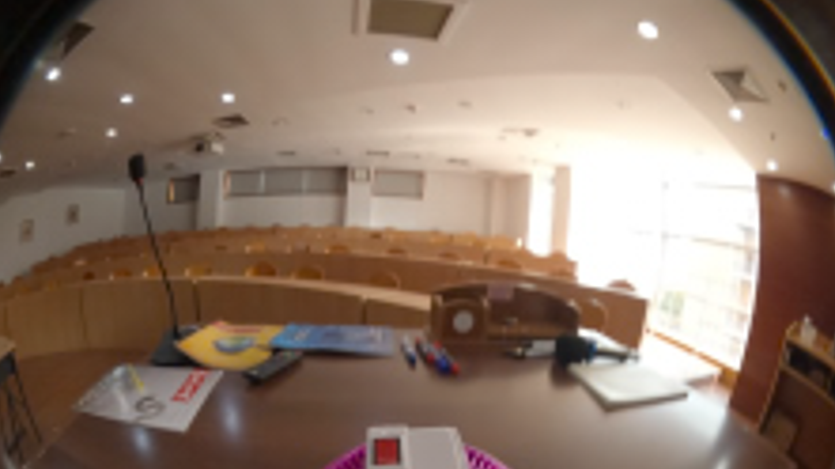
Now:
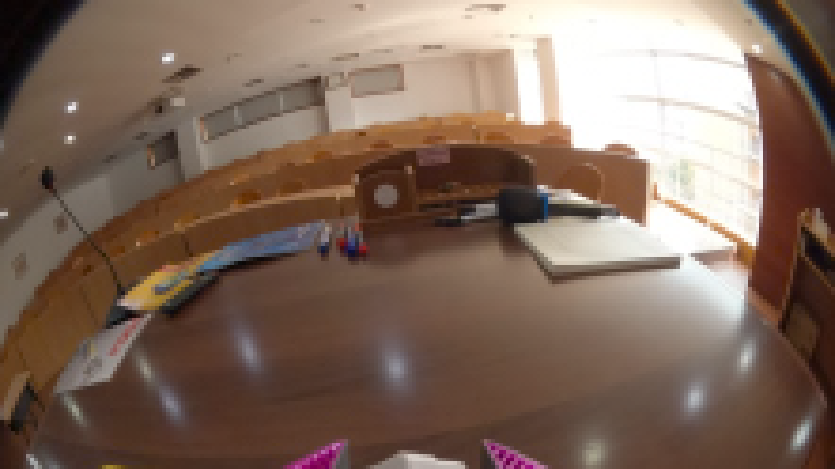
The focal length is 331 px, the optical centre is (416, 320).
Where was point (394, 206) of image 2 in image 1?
[468, 332]
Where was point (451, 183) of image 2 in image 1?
[511, 319]
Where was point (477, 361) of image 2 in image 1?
[584, 464]
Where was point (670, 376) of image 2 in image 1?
[692, 468]
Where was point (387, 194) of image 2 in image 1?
[464, 321]
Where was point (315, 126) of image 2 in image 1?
[331, 215]
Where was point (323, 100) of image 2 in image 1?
[345, 190]
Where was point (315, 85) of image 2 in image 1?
[341, 173]
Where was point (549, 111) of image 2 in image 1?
[556, 242]
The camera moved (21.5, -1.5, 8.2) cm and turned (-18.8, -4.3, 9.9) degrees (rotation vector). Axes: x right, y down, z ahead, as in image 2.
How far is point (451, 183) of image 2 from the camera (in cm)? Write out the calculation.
Same point in image 1: (511, 319)
Lens distortion: too large to triangulate
Depth by eye ≈ 74.5 cm
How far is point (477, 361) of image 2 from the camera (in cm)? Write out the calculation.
Same point in image 1: (584, 464)
Lens distortion: too large to triangulate
Depth by eye ≈ 30.6 cm
